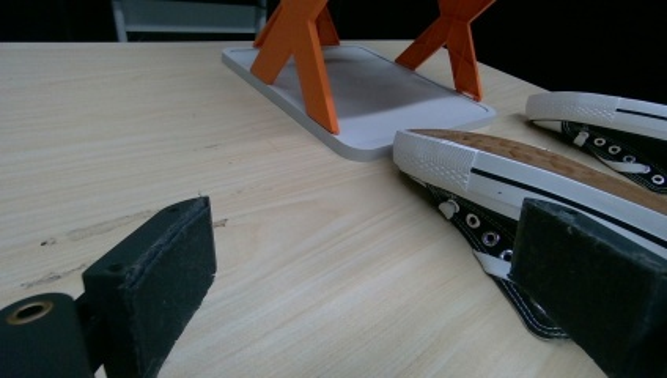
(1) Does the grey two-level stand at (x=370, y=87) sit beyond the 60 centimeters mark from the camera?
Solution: No.
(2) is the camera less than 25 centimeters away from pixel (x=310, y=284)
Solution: Yes.
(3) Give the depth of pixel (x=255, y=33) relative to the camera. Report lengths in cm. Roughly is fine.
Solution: 204 centimeters.
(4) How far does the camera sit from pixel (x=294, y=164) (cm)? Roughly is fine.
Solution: 26 centimeters.
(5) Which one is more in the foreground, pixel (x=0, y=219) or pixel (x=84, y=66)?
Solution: Pixel (x=0, y=219).
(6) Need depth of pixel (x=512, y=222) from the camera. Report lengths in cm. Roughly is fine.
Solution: 20 centimeters.
